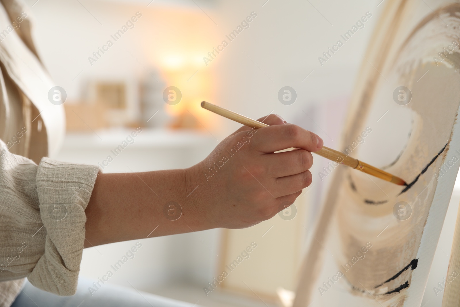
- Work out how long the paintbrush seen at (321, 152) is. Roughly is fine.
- Approx. 21 cm.
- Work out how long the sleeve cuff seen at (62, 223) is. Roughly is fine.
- Approx. 11 cm.
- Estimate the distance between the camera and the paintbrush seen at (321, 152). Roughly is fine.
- Approx. 47 cm.
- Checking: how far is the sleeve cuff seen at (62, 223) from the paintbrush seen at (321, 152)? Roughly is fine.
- Approx. 24 cm.
